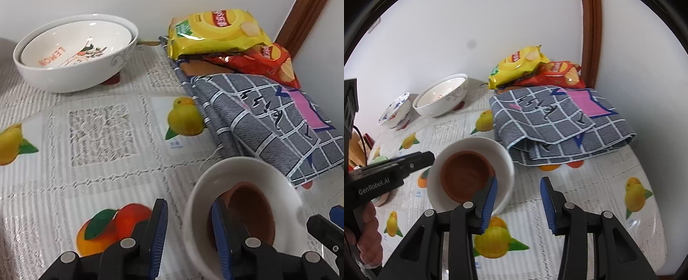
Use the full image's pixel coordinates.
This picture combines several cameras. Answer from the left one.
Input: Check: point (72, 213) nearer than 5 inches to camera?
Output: Nope.
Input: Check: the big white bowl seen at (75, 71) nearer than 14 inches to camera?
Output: Yep.
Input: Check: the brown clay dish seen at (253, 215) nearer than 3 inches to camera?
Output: Nope.
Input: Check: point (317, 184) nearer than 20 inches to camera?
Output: Yep.
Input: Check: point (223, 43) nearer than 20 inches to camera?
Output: Yep.
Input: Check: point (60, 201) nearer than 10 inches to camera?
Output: Yep.
